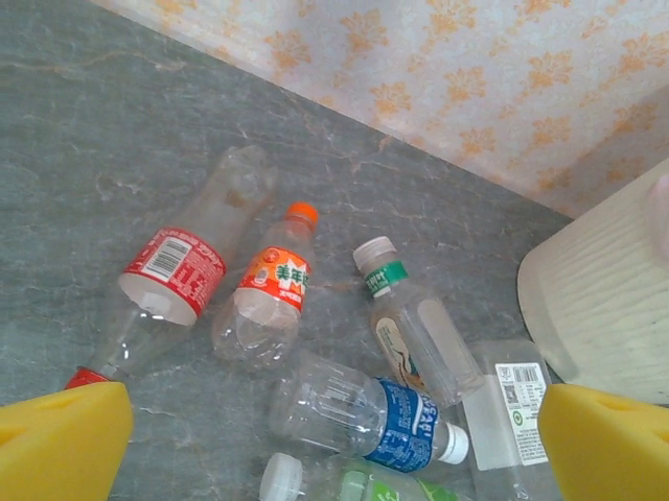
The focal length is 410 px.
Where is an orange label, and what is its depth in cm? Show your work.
Location: (277, 271)
Edge pixels: (251, 264), (306, 285)
Apparent size = √((306 - 251)² + (285 - 264)²) = 59 px
Physical size ≈ 4.6 cm
Distance from the camera = focal length · physical size / apparent size = 410 · 4.6 / 59 = 32.0 cm
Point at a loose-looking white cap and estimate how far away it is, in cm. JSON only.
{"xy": [282, 477], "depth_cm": 26.6}
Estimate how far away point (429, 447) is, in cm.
30.7
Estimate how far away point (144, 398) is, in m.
0.29
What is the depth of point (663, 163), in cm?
40.0
